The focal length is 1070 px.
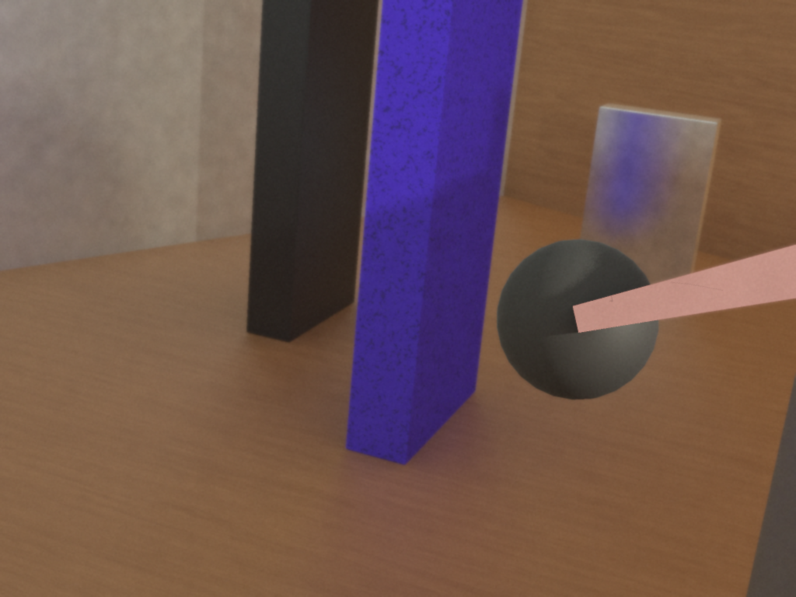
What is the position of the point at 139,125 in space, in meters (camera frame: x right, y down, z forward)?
(-0.858, -0.574, 3.549)

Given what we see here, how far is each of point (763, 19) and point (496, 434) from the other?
234.5 centimetres

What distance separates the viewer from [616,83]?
452.9 cm

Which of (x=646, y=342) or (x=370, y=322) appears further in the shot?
(x=370, y=322)

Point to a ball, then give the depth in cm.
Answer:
(552,322), 29.4 cm

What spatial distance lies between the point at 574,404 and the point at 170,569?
1.228 metres

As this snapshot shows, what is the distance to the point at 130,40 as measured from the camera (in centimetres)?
343.6

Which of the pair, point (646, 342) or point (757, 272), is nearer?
point (757, 272)

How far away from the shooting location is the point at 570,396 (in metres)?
0.307

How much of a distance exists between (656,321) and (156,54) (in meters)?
3.427

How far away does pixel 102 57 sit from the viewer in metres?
3.384

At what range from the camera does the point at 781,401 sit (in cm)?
288.6

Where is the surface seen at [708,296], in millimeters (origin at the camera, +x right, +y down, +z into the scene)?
(79, 0, 271)

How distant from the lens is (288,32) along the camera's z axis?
272.7 centimetres

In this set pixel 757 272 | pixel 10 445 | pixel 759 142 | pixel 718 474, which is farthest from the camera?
pixel 759 142

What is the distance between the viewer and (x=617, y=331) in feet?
0.961

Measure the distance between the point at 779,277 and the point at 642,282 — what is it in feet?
0.151

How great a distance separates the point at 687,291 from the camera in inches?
10.75
